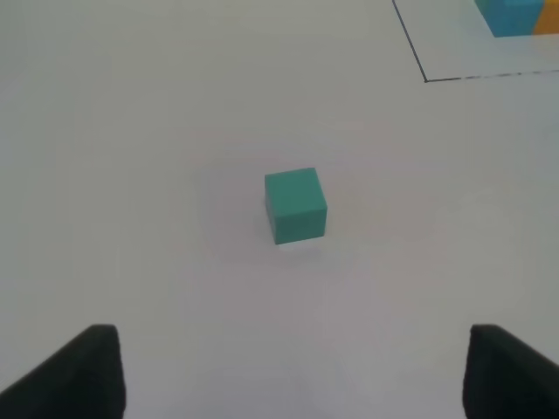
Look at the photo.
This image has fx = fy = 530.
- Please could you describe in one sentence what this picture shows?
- A green cube sits on a pale surface between two black gripper fingers, with blue and orange blocks partly visible in the top right corner beside a thin dark line.
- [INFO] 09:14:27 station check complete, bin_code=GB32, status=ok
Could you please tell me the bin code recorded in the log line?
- The bin code is GB32.
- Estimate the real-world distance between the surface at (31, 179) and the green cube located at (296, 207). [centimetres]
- ~22.3cm
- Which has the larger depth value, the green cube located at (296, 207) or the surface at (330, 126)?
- the surface at (330, 126)
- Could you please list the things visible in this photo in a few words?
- Green cube, blue block, orange block, black gripper fingers, pale surface, dark line
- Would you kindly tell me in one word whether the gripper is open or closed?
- Open
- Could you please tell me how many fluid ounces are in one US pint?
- There are 16 US fluid ounces in one US pint.
